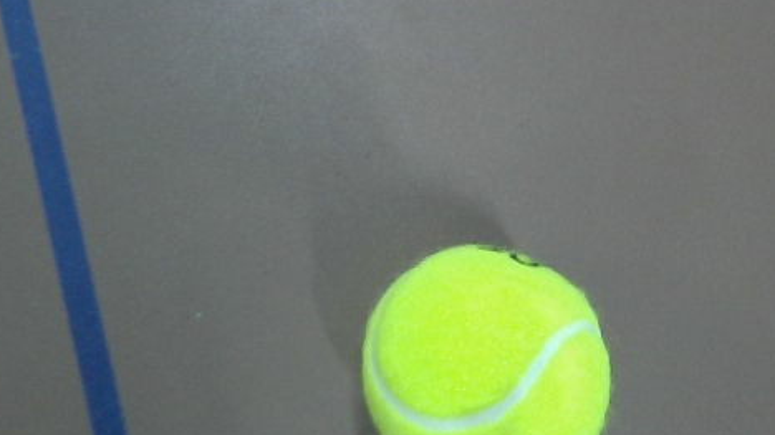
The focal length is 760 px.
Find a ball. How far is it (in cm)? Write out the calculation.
Location: (484, 361)
Endpoints: (362, 346), (607, 395)
Apparent span = √((607 − 362)² + (395 − 346)²) = 250 px
Physical span ≈ 6.6 cm
Distance = focal length × physical span ÷ apparent span = 760 × 6.6 ÷ 250 = 20.1 cm
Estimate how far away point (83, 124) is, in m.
0.251
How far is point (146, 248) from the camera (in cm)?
24.8
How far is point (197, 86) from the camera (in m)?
0.256
